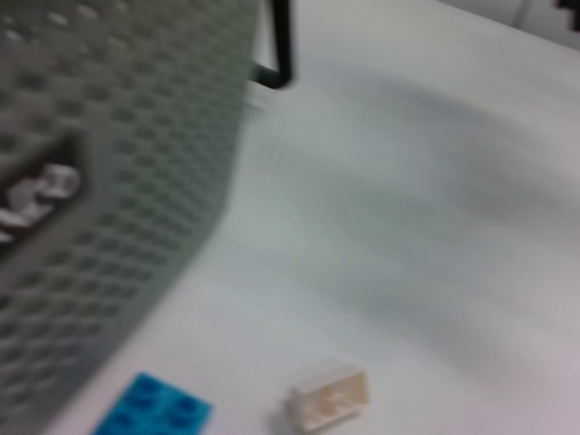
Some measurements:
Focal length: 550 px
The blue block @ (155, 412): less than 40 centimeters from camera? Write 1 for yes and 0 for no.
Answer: 1
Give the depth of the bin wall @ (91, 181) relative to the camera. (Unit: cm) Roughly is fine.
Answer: The range from the camera to the bin wall @ (91, 181) is 15 centimeters.
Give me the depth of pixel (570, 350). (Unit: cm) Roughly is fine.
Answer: The estimated depth of pixel (570, 350) from the camera is 28 centimeters.
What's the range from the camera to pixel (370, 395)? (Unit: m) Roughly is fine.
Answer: The distance between the lens and pixel (370, 395) is 0.23 meters.
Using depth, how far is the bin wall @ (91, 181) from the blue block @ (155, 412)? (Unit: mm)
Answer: From the bin wall @ (91, 181) to the blue block @ (155, 412) it is 92 millimeters.
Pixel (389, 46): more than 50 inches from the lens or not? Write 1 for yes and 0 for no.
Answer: 0
